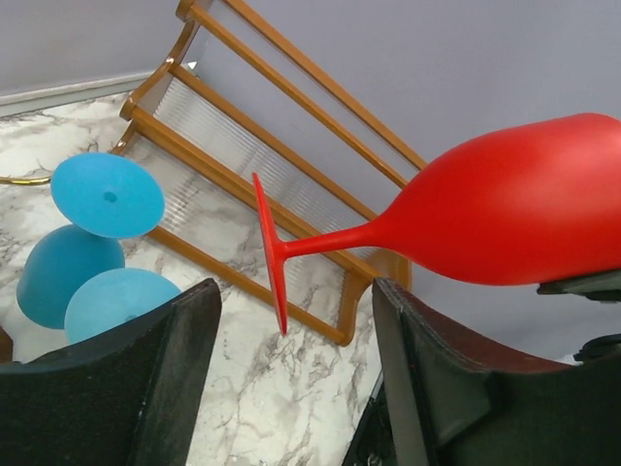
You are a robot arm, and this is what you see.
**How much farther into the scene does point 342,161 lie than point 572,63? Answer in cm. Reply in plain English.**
Taking point 572,63 as the reference, point 342,161 is farther away by 19.1 cm.

